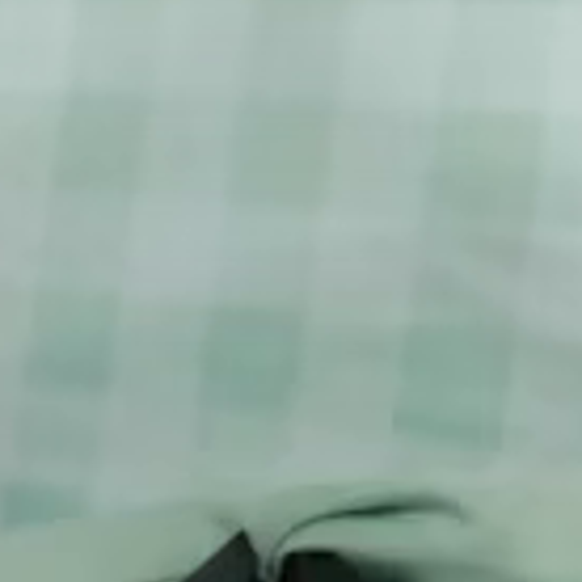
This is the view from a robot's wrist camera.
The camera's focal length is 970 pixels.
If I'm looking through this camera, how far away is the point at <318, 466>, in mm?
368 mm.
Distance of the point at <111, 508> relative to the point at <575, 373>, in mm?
188 mm.
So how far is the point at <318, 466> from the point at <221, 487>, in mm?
40 mm.
